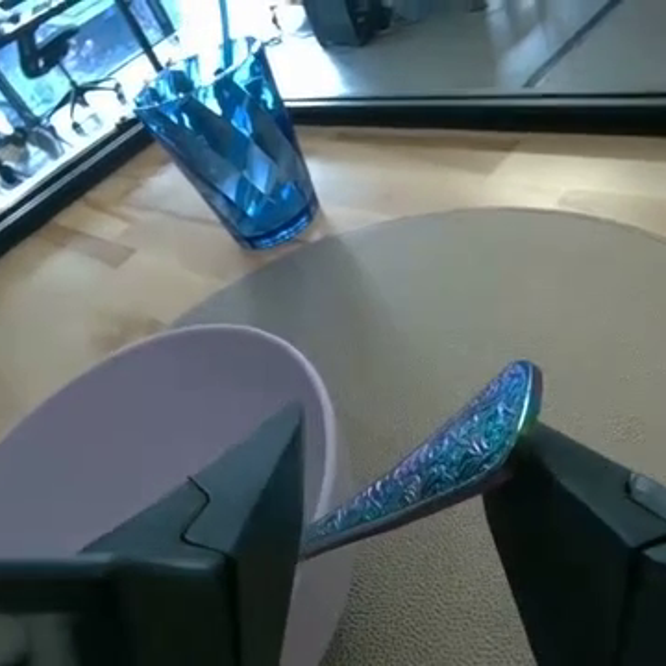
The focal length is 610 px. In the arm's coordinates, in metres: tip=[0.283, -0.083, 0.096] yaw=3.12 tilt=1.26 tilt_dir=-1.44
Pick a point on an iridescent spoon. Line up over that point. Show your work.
Iridescent spoon: pixel (454, 468)
Going straight down, the gripper lands at: (542, 657)
Error right in the image ≈ 0.010 m (measured parallel to the ground, though from here the point appears left of the landing spot)
Error up in the image ≈ -0.018 m (measured parallel to the ground, though from here the point appears above the landing spot)
Image right, in the arm's axes = (cos(yaw), sin(yaw)) = (cos(3.12), sin(3.12)) = (-1.000, 0.022)
Image up, in the arm's axes = (-sin(yaw), cos(yaw)) = (-0.022, -1.000)
Move = error right × image right + error up × image up = 0.010 × (-1.000, 0.022) + (-0.018) × (-0.022, -1.000) = (-0.010, 0.018) m
New position = tip + move = (0.283, -0.083) + (-0.010, 0.018) = (0.273, -0.065) m
Distance to move = √((-0.010)² + 0.018²) = 0.021 m
Lined up already (within 0.02 m)? 0.021 ≥ 0.02, so no
